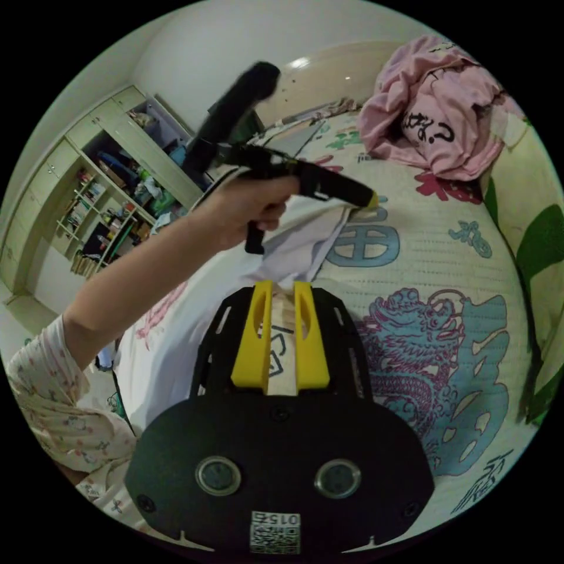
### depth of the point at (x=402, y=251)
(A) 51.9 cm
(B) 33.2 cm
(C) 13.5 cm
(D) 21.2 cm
(D) 21.2 cm

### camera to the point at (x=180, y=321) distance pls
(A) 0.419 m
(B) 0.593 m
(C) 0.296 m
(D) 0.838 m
(A) 0.419 m

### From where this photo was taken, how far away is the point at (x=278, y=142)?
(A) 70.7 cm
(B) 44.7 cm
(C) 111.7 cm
(C) 111.7 cm

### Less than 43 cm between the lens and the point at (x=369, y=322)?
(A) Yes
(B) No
(A) Yes

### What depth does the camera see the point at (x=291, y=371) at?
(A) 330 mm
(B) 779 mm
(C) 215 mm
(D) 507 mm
(C) 215 mm

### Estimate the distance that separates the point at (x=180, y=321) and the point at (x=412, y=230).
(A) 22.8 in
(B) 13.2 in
(A) 22.8 in

